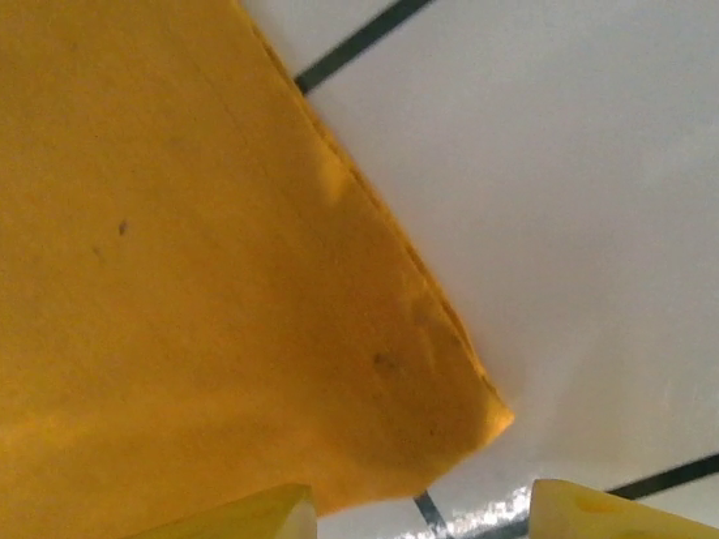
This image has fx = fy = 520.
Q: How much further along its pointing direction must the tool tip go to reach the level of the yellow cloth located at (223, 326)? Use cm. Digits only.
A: 3.3
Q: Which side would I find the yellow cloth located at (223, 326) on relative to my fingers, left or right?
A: left
